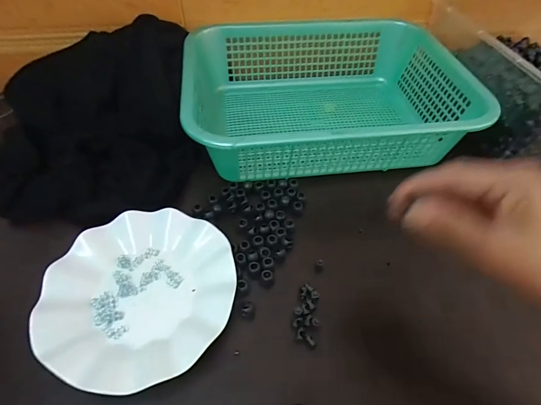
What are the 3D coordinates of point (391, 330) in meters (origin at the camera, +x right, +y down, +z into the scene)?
(0.153, 0.161, 0.414)

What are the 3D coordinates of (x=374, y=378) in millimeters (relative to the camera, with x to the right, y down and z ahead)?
(126, 215, 400)

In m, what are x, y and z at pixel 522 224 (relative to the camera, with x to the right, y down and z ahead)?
(0.158, 0.014, 0.207)

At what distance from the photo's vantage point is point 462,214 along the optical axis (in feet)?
0.749

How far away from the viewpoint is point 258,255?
14.35 inches

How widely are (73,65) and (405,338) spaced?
0.524 metres

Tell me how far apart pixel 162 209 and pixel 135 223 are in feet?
0.110

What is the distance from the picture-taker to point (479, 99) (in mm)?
423

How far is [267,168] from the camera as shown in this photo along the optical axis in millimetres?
416

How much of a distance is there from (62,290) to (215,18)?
439 mm

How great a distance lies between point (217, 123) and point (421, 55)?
1.132 feet

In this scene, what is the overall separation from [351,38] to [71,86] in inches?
17.14

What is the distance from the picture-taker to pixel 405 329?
0.408m

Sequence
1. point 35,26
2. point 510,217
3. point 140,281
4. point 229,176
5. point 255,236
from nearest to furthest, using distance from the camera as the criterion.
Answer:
point 510,217 → point 140,281 → point 255,236 → point 229,176 → point 35,26

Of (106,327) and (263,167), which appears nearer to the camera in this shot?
(106,327)

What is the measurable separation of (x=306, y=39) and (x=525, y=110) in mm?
336

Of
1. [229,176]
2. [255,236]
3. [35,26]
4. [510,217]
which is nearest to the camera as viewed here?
[510,217]

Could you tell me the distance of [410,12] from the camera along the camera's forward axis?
56.6 cm

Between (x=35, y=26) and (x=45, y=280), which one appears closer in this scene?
(x=45, y=280)

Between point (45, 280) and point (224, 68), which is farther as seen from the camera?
point (224, 68)

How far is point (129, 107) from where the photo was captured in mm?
418

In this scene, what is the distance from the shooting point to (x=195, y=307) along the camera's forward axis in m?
0.329

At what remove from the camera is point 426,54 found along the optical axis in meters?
0.518
